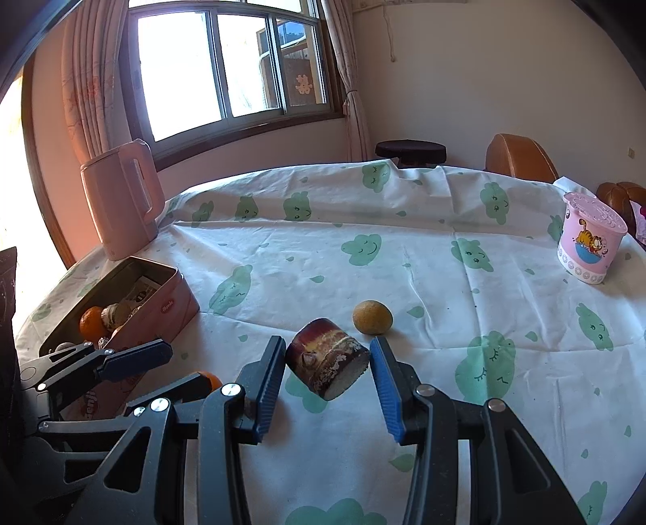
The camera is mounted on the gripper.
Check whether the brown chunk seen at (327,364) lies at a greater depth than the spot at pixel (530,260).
no

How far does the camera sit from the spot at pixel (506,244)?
24.5 centimetres

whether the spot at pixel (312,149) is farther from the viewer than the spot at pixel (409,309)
yes

